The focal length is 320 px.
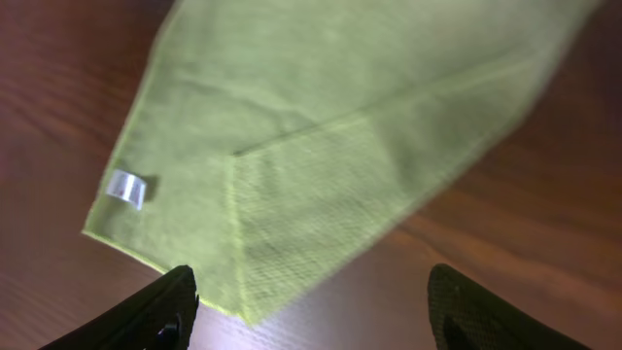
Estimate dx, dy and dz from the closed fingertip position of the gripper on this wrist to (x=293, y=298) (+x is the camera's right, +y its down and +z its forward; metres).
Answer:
(-0.011, 0.054, 0.129)

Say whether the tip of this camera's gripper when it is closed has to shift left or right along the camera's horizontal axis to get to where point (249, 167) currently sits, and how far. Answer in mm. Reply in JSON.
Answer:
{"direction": "left", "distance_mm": 44}

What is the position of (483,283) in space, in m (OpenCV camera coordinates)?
(0.111, 0.070, 0.199)

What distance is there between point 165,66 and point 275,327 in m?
0.224

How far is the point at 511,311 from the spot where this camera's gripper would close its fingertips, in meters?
0.052

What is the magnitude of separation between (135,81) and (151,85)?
0.053ft

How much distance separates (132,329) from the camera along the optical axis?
6.3cm

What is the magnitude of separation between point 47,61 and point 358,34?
0.284m

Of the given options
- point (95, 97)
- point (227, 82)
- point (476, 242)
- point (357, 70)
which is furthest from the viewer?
point (95, 97)

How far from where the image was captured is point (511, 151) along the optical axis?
201mm

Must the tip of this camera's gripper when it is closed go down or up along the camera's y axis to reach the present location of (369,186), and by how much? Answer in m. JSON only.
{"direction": "up", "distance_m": 0.026}

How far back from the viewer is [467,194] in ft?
0.672

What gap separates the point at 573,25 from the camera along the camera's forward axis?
19.9 centimetres

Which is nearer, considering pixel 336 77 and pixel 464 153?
pixel 464 153

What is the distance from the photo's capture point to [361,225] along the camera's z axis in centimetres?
21.8

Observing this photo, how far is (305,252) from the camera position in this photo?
0.224m

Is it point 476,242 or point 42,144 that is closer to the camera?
point 476,242

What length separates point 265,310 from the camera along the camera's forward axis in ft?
0.746

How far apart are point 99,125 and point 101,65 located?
0.054 m

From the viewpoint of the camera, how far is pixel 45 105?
0.286 m

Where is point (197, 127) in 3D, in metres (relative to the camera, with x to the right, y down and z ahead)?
(-0.088, -0.036, 0.250)

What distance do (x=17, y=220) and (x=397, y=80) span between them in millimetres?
349

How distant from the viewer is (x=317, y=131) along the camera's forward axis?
0.229 metres

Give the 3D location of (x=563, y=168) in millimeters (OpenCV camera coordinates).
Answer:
(159, -3, 194)

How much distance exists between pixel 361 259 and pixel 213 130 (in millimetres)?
147

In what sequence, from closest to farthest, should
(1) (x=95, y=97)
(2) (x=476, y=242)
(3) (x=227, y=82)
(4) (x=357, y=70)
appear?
(2) (x=476, y=242), (4) (x=357, y=70), (3) (x=227, y=82), (1) (x=95, y=97)

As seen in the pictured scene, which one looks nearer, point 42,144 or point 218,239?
point 218,239
